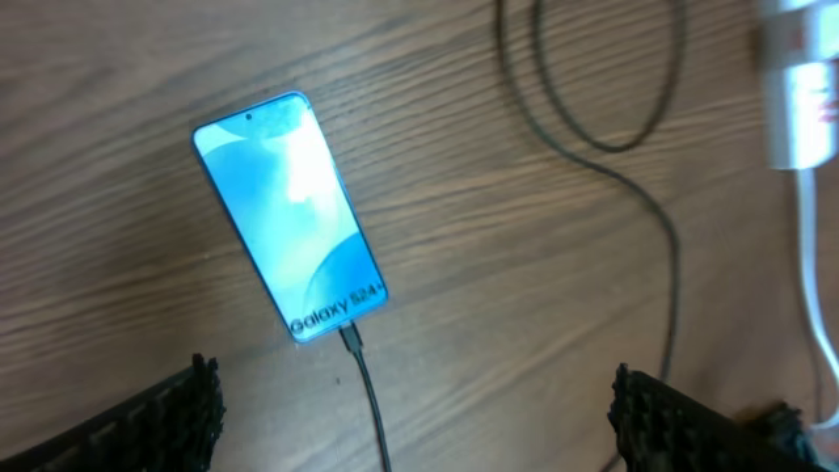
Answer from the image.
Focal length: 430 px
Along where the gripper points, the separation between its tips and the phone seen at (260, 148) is 19.5 centimeters.
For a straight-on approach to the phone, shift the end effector 10.1 centimeters to the left and 0.4 centimeters up.
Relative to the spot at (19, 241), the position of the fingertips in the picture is lower.
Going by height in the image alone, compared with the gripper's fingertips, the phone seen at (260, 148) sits higher.
